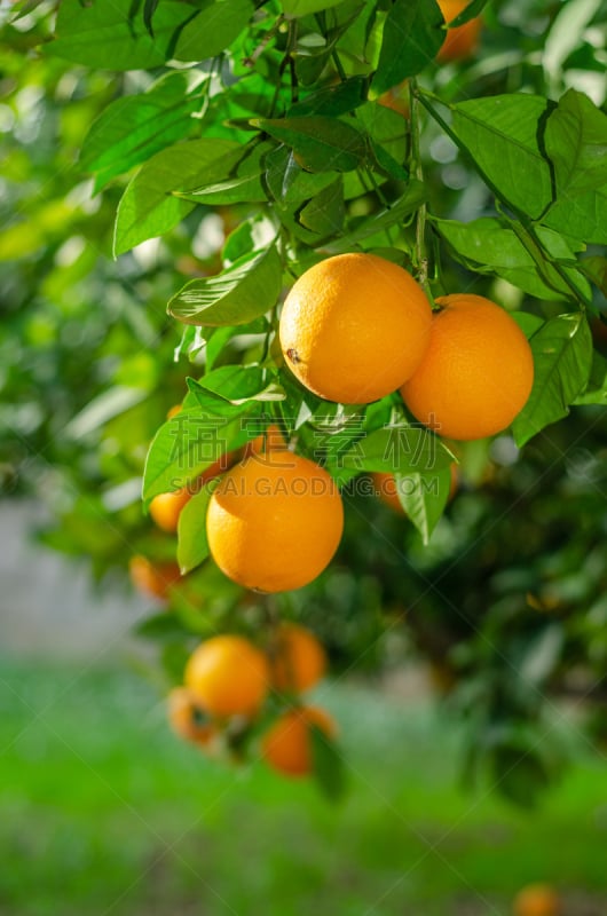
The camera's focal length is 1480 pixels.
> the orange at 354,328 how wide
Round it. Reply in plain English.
I'd put it at 0.07 m.
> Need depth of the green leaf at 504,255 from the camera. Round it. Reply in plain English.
Roughly 0.79 m from the viewpoint.
